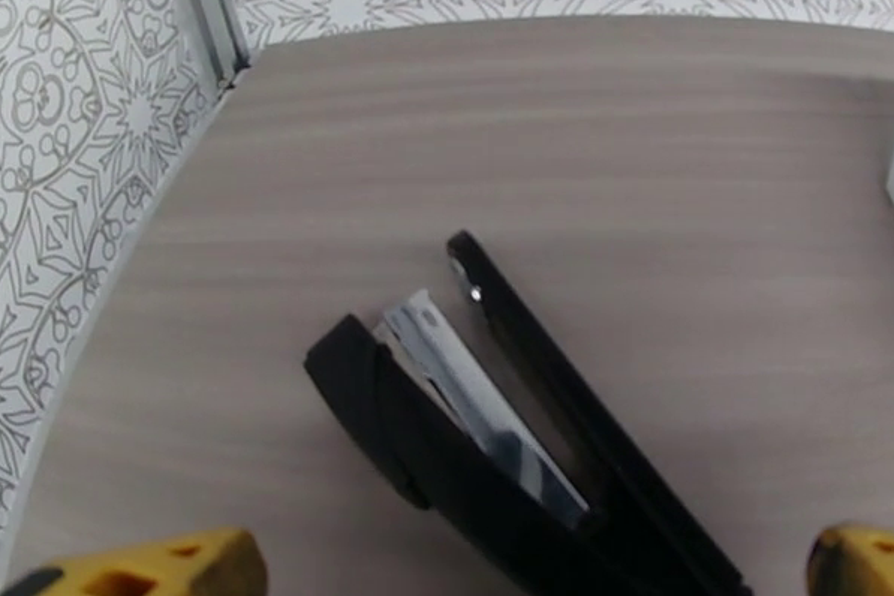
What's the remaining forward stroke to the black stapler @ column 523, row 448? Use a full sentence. The fingertips would come level with the black stapler @ column 523, row 448 after a forward move of 67 mm.
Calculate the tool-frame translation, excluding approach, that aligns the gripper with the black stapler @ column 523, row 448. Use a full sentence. The sideways and vertical offset from the gripper's axis to the black stapler @ column 523, row 448 is 2 mm left and 34 mm down.
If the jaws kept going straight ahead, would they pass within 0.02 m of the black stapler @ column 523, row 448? No.
